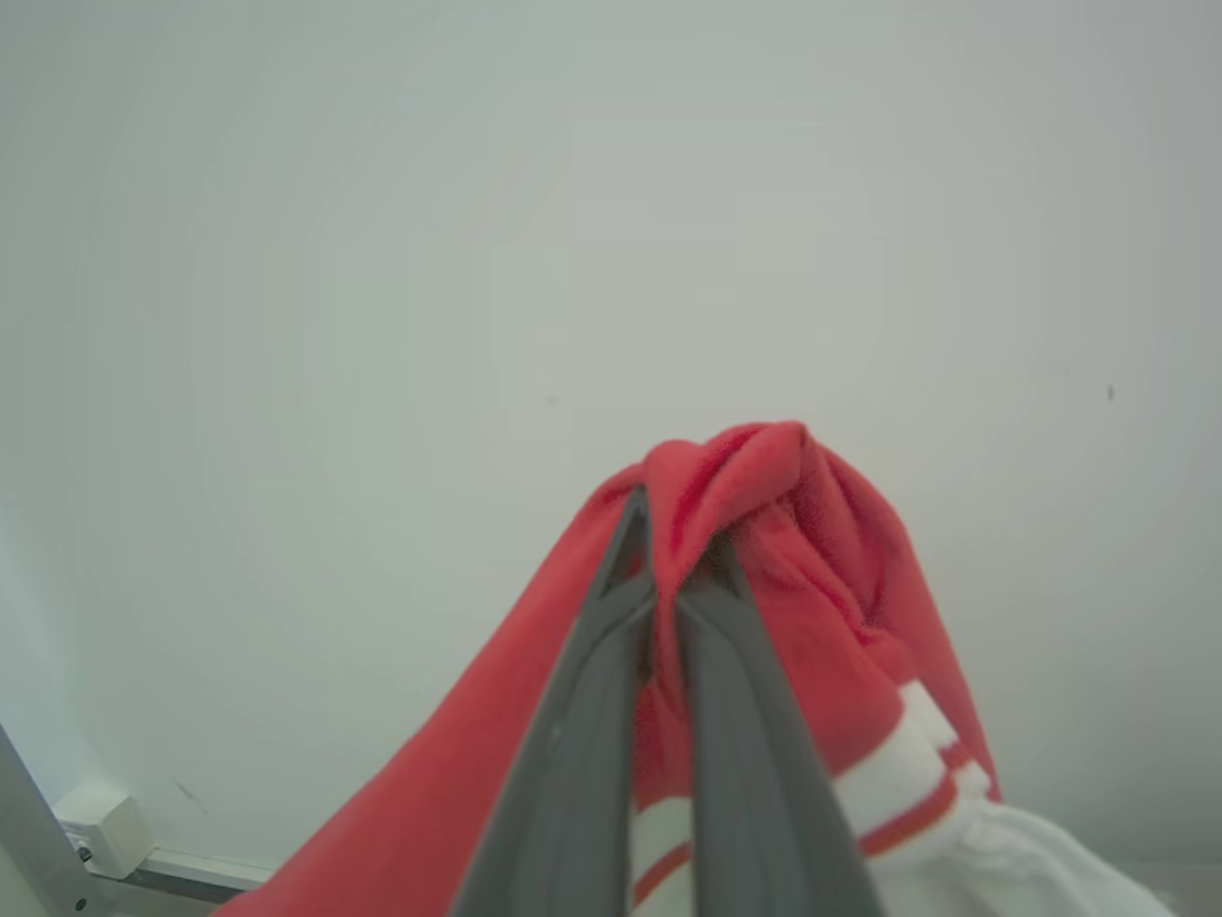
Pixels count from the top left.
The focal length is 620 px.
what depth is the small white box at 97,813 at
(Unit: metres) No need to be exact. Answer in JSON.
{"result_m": 0.67}
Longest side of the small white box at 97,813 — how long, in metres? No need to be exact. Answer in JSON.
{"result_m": 0.12}
